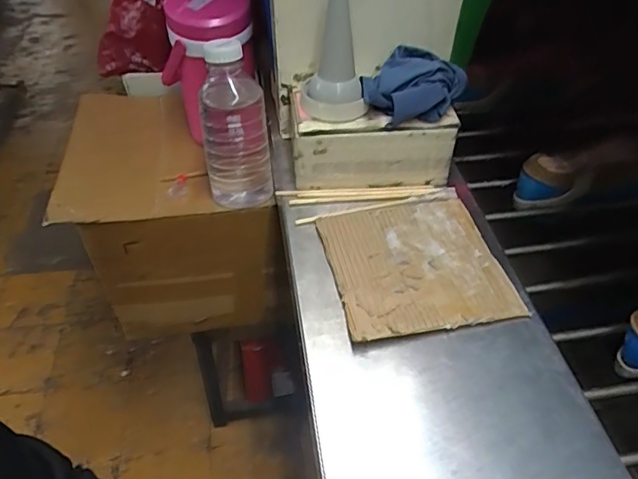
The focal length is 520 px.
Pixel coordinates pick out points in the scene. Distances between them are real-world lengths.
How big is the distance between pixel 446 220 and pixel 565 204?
0.199 meters

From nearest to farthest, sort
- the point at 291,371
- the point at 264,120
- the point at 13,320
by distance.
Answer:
the point at 264,120 → the point at 291,371 → the point at 13,320

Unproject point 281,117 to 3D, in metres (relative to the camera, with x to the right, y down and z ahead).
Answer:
(-0.052, -0.169, 0.716)

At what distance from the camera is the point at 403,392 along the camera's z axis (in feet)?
1.480

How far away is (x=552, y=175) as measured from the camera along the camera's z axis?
676mm

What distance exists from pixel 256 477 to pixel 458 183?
0.873m

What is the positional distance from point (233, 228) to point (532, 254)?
1.358 ft

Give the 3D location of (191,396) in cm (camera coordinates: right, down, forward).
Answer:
(-31.8, 39.3, 129.3)

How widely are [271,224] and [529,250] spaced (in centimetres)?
36.0

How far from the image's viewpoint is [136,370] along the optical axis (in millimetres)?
1378

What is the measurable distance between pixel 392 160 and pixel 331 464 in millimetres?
357

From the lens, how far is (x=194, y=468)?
121.8cm

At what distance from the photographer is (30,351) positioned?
57.25 inches

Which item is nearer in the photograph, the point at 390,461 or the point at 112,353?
the point at 390,461

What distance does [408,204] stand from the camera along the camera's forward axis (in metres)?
0.624

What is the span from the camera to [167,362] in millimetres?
1371

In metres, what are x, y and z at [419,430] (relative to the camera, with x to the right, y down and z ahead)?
(0.083, 0.157, 0.426)

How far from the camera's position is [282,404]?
4.088ft

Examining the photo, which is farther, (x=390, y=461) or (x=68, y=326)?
(x=68, y=326)

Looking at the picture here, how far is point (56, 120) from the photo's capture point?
7.552 ft

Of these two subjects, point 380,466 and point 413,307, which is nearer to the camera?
point 380,466

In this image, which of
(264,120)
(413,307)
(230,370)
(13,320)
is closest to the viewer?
(413,307)

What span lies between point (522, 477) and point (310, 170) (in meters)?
0.391
